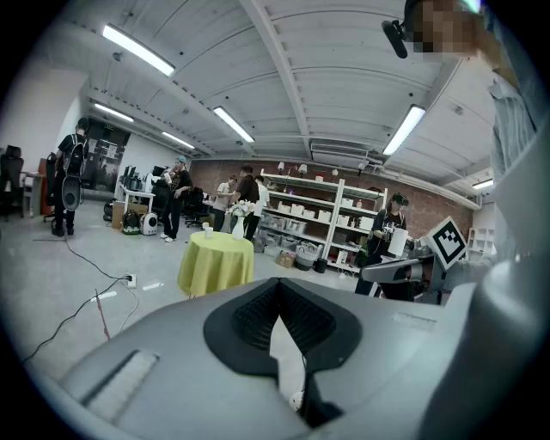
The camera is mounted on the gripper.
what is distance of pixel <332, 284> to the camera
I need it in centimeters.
199.5 centimeters
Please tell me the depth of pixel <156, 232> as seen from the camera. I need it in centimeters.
211.4 centimeters
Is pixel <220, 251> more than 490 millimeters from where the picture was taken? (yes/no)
yes
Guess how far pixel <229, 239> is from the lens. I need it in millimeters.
1055 millimeters
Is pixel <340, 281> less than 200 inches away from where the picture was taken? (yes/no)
yes
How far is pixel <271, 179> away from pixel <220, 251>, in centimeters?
302.0 centimeters
